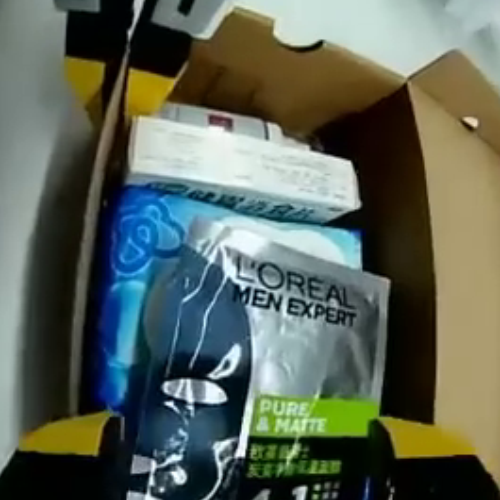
- Is the width of the box at column 257, row 178 under 0.02 m? True or false?
- false
- Judging by the image, which way, down or up, should the box at column 257, row 178 go to reach the EDI pack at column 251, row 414?
- down
